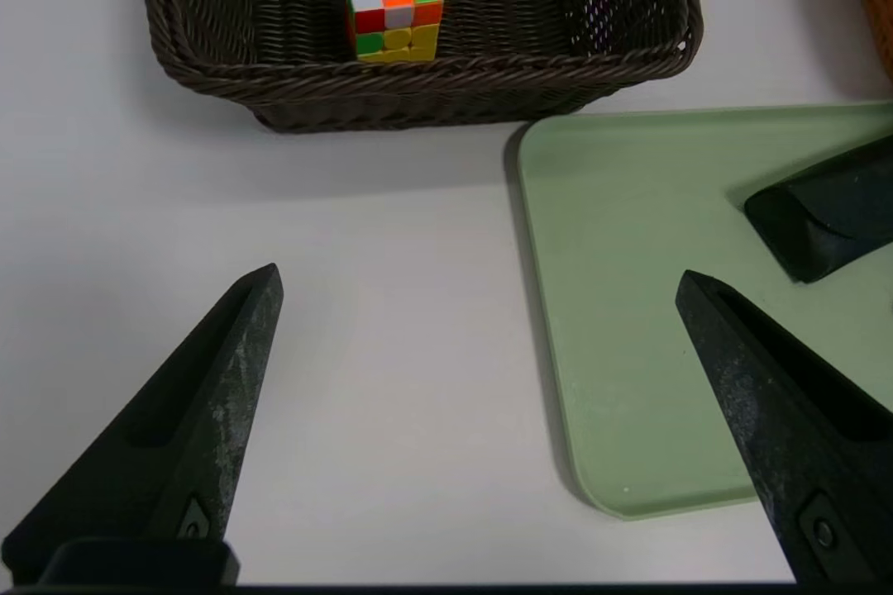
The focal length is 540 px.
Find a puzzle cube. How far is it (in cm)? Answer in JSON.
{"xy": [394, 26], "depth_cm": 33.2}
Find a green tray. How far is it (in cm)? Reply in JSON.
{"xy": [641, 180], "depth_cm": 38.2}
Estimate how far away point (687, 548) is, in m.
0.315
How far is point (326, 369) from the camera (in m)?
0.324
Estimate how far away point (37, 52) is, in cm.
36.5
